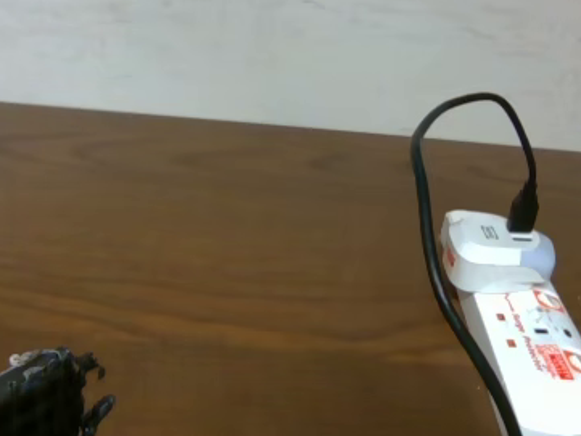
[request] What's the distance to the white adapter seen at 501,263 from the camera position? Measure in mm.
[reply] 340 mm
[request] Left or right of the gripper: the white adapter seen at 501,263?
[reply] right
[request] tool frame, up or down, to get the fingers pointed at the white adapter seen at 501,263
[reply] down
